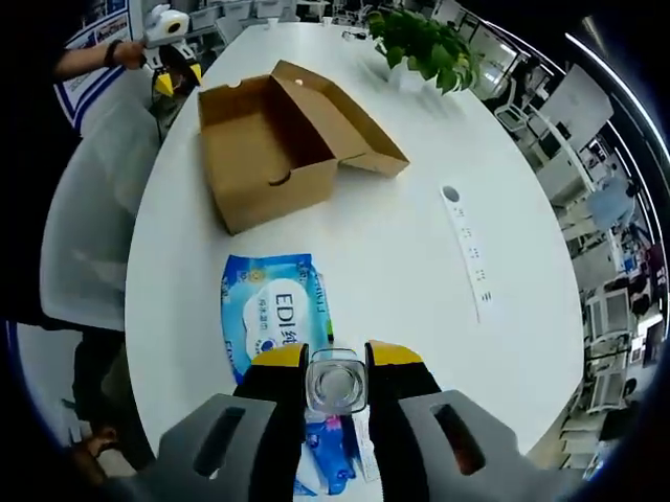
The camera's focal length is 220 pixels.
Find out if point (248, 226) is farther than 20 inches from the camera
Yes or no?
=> no
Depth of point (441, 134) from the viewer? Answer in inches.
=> 18.9
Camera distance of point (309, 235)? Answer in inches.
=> 12.1
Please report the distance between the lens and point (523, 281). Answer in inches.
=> 13.7
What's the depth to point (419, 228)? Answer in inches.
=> 13.5
